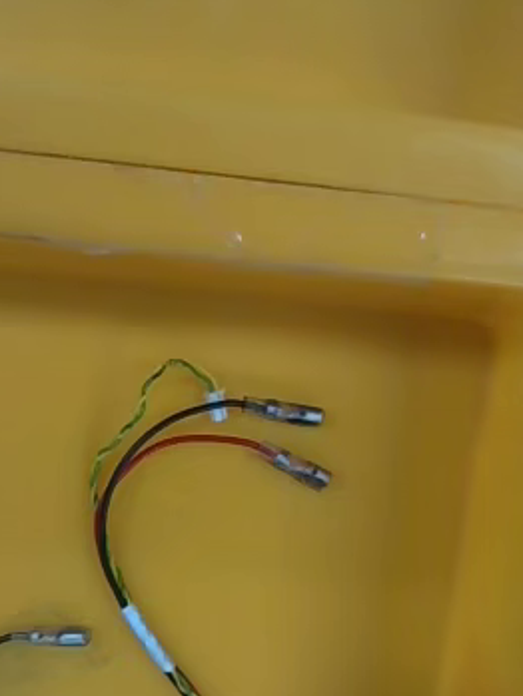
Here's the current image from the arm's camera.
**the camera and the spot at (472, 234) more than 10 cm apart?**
yes

